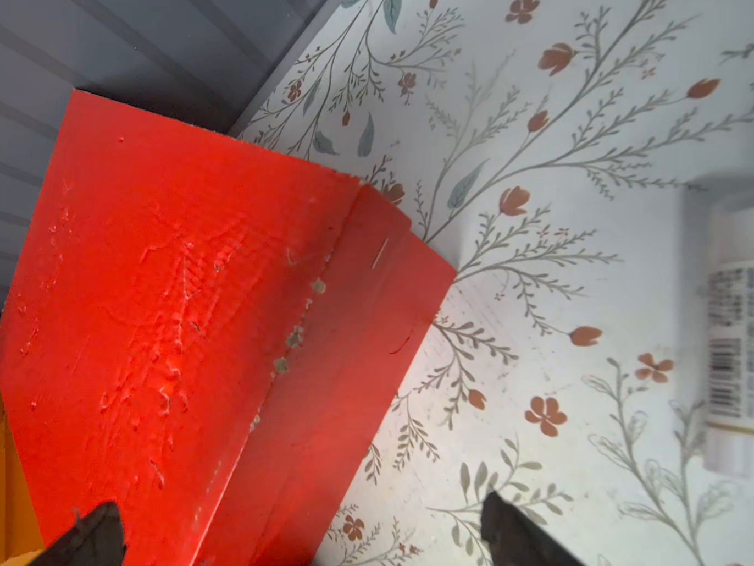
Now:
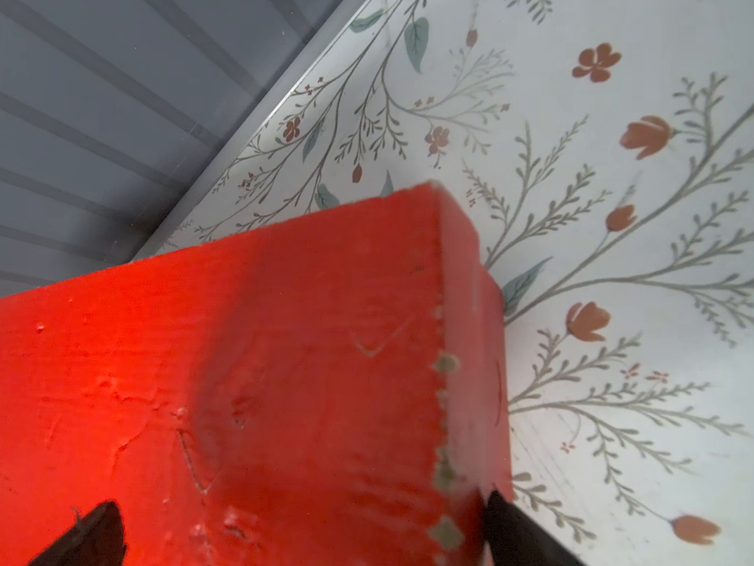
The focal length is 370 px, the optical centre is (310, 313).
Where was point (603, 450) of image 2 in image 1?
[524, 293]
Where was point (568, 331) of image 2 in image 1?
[500, 211]
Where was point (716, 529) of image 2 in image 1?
[599, 333]
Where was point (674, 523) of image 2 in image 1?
[571, 335]
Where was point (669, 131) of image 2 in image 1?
[571, 52]
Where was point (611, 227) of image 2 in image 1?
[531, 129]
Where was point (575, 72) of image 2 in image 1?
[507, 18]
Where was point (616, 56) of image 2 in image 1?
[536, 2]
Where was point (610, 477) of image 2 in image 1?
[529, 311]
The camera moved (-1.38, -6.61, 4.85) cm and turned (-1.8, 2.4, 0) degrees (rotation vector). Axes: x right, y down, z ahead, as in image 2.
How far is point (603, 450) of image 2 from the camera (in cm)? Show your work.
Match in image 1: (524, 293)
Lens distortion: small, but non-square pixels can throw off triangulation
Depth ≈ 14.6 cm
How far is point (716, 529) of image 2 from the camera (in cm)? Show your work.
Match in image 1: (599, 333)
Lens distortion: small, but non-square pixels can throw off triangulation
Depth ≈ 12.6 cm
